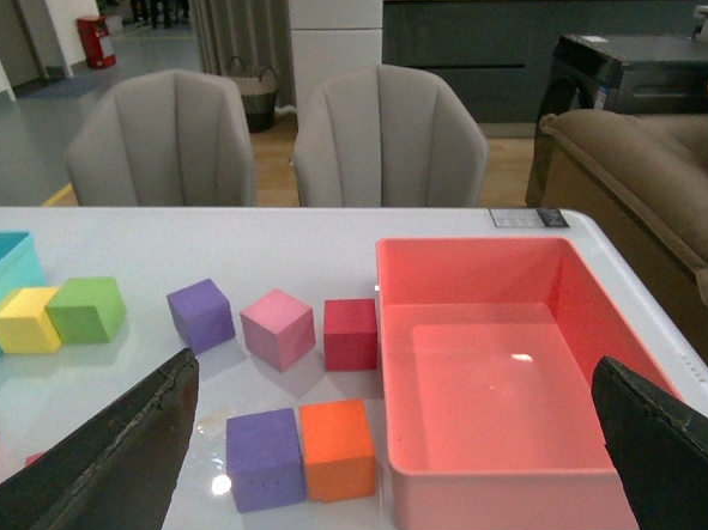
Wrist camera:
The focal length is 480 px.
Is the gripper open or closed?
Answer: Open
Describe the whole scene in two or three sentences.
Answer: Several colourful blocks, including purple, pink, red, orange, green and yellow ones, sit on a white table next to an empty coral-coloured bin. Two grey padded chairs stand on the far side of the table, with a brown sofa or armchair to the right. Dark gripper fingers reach in from the lower left and right edges.
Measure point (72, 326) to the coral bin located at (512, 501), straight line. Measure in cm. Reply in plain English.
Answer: Roughly 53.1 cm in a straight line.
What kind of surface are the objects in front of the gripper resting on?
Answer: A white tabletop
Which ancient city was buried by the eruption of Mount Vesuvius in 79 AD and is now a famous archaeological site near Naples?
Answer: Pompeii
